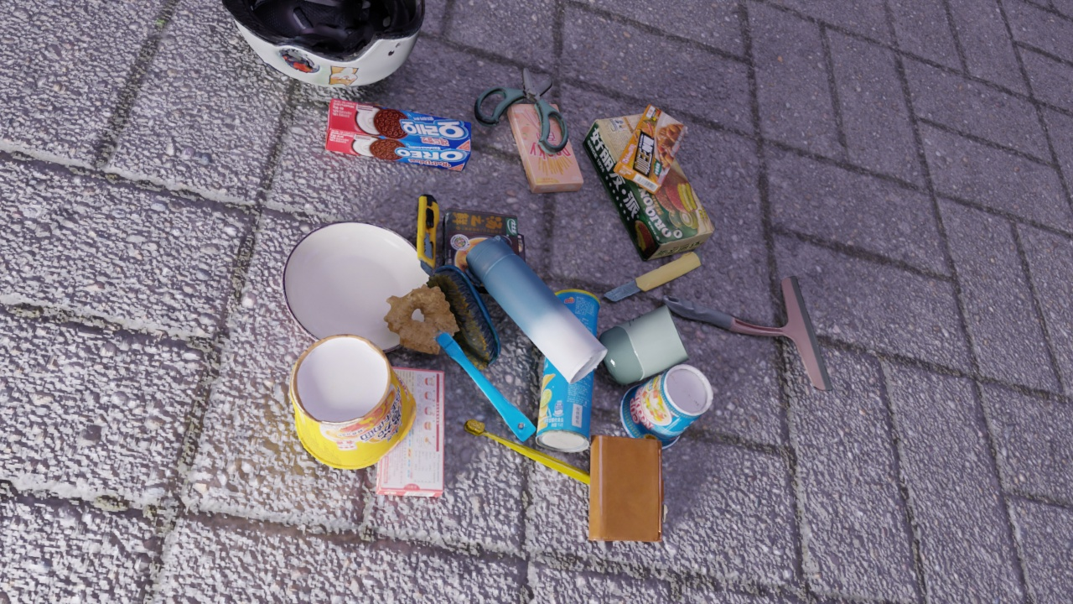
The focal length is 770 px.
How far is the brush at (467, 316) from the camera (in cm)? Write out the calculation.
Edge pixels: (441, 266), (490, 363)
Actual size across the view ~ 14.3 cm
Apparent size = sqrt((490 - 441)**2 + (363 - 266)**2) = 109 px
Distance = focal length * actual size / apparent size = 770 * 14.3 / 109 = 101.0 cm
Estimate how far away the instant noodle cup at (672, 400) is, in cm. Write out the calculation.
Edge pixels: (630, 437), (699, 369)
Actual size across the view ~ 12.9 cm
Apparent size = sqrt((699 - 630)**2 + (437 - 369)**2) = 97 px
Distance = focal length * actual size / apparent size = 770 * 12.9 / 97 = 102.4 cm
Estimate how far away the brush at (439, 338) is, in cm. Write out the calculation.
Edge pixels: (415, 288), (521, 441)
Actual size across the view ~ 23.4 cm
Apparent size = sqrt((521 - 415)**2 + (441 - 288)**2) = 186 px
Distance = focal length * actual size / apparent size = 770 * 23.4 / 186 = 96.9 cm
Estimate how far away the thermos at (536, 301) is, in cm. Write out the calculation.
Edge pixels: (477, 244), (591, 371)
Actual size across the view ~ 22.0 cm
Apparent size = sqrt((591 - 477)**2 + (371 - 244)**2) = 171 px
Distance = focal length * actual size / apparent size = 770 * 22.0 / 171 = 99.1 cm
